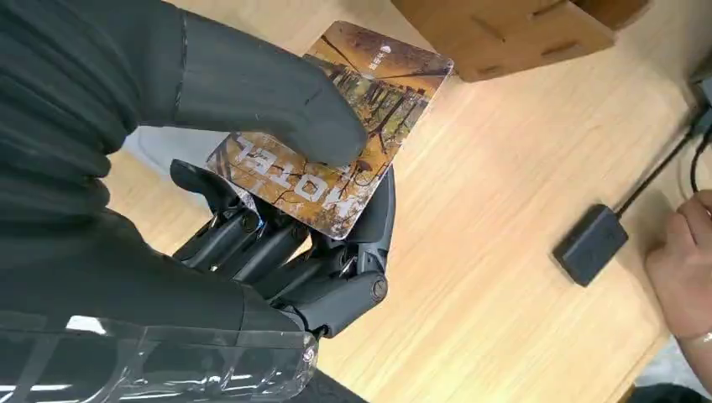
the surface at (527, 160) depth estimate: 33.2cm.
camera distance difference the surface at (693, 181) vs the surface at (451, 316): 5.2cm.
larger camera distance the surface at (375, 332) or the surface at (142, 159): The surface at (375, 332).
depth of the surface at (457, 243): 33.1cm.
